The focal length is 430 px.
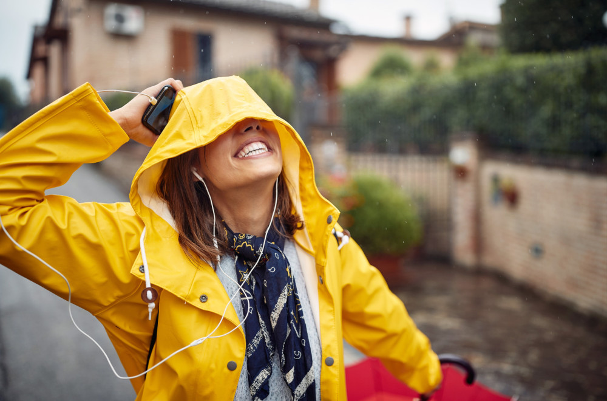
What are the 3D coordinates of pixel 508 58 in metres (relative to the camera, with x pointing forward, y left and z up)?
(7.72, -3.65, 2.52)

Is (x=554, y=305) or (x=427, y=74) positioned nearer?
(x=554, y=305)

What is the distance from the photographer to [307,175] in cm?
177

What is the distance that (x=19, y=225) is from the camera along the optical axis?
1244 mm

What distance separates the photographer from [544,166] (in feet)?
19.6

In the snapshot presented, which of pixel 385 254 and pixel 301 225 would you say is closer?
pixel 301 225

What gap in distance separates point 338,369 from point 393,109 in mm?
10459

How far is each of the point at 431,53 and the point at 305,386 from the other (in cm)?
1871

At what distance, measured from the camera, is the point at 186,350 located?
1.36 meters

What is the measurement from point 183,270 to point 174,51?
2.20 metres

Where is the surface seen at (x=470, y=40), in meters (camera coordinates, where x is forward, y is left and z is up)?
(14.73, -5.64, 5.42)

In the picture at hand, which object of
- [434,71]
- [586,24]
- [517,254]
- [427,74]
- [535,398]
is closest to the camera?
[535,398]

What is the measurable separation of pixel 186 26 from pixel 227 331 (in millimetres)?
5443

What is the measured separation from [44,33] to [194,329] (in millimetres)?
2907

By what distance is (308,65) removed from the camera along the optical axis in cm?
1647

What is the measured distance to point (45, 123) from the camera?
1320 mm

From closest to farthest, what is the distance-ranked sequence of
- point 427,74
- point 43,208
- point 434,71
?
point 43,208 < point 427,74 < point 434,71

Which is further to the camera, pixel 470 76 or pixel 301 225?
pixel 470 76

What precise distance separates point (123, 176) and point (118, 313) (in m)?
5.15

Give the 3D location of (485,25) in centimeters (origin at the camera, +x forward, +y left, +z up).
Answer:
(1223, -512, 491)

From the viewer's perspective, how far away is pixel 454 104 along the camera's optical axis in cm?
909

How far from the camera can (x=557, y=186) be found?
5.72m

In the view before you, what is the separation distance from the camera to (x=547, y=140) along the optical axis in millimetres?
6410
